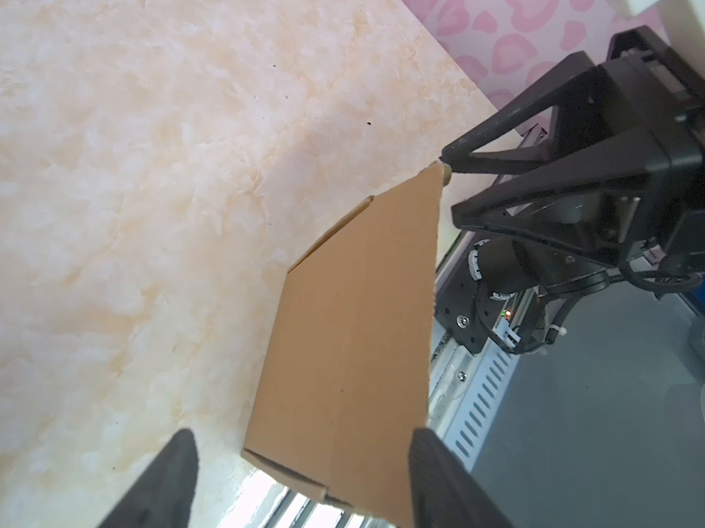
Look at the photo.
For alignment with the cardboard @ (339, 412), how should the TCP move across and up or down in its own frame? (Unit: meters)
right: 0.018m; down: 0.066m
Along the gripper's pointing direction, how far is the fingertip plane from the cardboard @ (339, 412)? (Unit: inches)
about 2.5in
